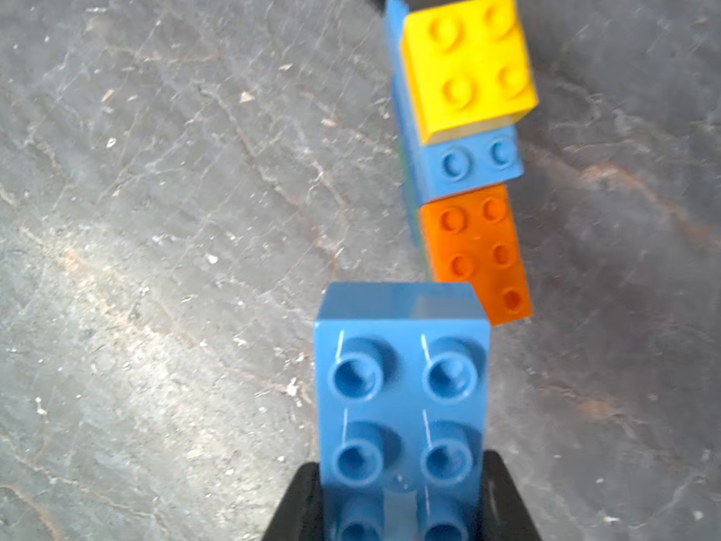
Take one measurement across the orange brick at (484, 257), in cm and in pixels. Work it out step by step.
Actual size ≈ 3.3 cm
Opposite edges: (431, 270), (519, 249)
Size in the image = √((519 - 431)² + (270 - 249)²) = 90 px
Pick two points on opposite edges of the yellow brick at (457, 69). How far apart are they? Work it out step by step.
Actual size ≈ 3.5 cm
Opposite edges: (408, 80), (527, 55)
Size in the image = √((527 - 408)² + (80 - 55)²) = 122 px
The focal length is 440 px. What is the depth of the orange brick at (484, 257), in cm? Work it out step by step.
Distance from the camera = focal length × actual size / size in the image = 440 × 3.3 / 90 = 16.1 cm
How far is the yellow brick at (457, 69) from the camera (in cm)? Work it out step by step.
Distance from the camera = focal length × actual size / size in the image = 440 × 3.5 / 122 = 12.6 cm
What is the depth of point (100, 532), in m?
0.209
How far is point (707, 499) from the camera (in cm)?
22.9
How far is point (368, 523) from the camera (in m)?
0.080
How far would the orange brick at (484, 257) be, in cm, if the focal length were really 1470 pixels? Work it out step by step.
Distance from the camera = focal length × actual size / size in the image = 1470 × 3.3 / 90 = 53.9 cm
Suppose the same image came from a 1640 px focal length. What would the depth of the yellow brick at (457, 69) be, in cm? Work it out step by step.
Distance from the camera = focal length × actual size / size in the image = 1640 × 3.5 / 122 = 47.0 cm
